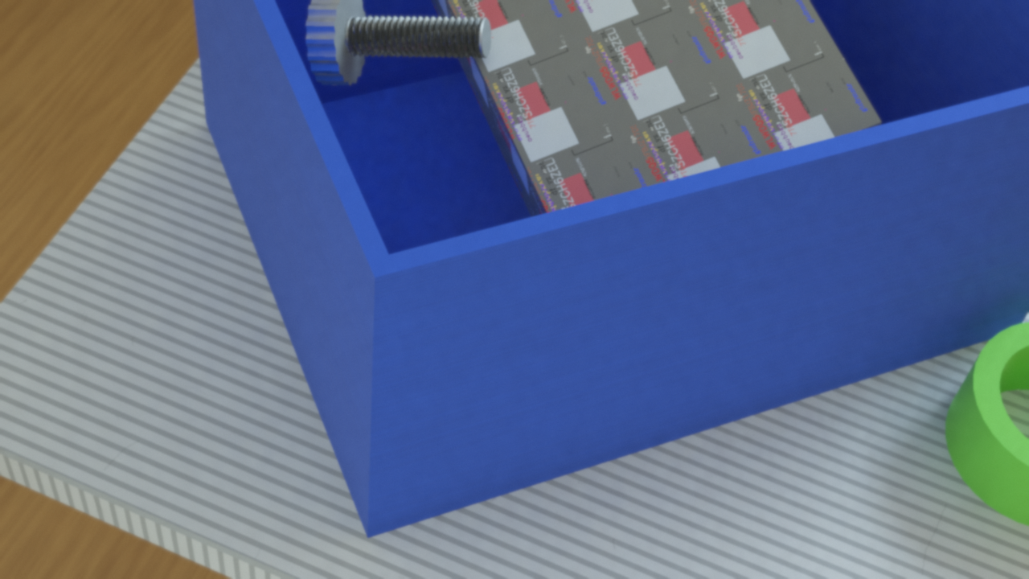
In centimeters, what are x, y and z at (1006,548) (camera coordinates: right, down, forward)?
(25.9, 13.7, 81.5)

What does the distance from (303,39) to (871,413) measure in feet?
1.28

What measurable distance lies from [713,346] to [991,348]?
17.1 cm

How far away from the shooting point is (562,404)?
0.75 metres

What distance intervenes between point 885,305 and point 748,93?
0.15 meters

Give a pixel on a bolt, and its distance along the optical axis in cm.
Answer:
(361,37), 74.7 cm

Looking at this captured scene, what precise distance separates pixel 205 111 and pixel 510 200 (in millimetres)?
192

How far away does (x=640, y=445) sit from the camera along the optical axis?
824mm

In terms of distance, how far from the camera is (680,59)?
74.0cm

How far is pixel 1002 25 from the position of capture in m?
0.83

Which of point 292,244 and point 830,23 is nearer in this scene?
point 292,244

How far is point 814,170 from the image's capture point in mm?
675

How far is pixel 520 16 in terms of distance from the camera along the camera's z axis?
0.76 m

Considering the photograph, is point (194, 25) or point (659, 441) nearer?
point (659, 441)

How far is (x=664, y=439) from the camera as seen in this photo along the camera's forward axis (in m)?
0.83

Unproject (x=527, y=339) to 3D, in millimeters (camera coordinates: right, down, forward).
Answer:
(6, 23, 693)

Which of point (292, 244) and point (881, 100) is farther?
point (881, 100)

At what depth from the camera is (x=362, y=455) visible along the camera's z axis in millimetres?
738
